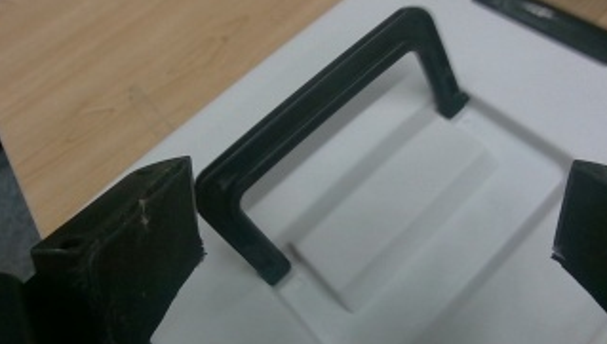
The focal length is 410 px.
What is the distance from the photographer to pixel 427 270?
14.2 cm

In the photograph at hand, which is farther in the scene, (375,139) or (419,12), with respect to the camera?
(375,139)

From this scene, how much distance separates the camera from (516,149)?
6.09 inches

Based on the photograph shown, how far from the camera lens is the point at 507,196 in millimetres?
146

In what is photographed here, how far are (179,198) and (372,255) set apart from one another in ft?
0.26

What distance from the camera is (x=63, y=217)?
229 millimetres

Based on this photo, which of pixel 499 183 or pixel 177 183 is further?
pixel 499 183

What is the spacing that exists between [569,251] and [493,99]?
90 millimetres

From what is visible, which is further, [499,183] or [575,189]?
[499,183]

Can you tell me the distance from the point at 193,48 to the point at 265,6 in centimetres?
5.4

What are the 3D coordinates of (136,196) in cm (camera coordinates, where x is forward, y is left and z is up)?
(8.0, 3.1, -0.5)

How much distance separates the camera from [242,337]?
0.15 meters

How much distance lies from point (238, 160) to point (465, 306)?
0.284ft

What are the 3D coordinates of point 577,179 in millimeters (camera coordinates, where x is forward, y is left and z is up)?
(84, -59, -2)

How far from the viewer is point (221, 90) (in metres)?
0.24

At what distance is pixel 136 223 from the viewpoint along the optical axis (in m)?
0.08

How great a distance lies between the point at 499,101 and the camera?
16.1cm

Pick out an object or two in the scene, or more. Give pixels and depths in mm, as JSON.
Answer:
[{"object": "lid", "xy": [545, 126], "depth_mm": 151}]
